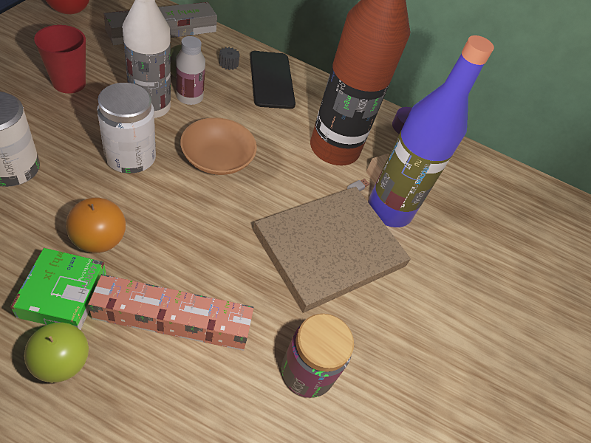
Which object has the greater depth, the box @ (58, 289) or the cup @ (63, 64)?
The cup
Figure out whether the phone @ (272, 80) or pixel (95, 329) is nearer the camera.
Pixel (95, 329)
Need depth of pixel (51, 196) from the camera.
Approx. 27.6 inches
How far does pixel (369, 259) lie from the point of view of this shot?
Approx. 27.9 inches
Let me check the distance from the box @ (58, 289) to the cup @ (63, 64).
Approx. 14.5 inches
From where this photo was taken, how far away is pixel (10, 152)?
Approx. 25.6 inches
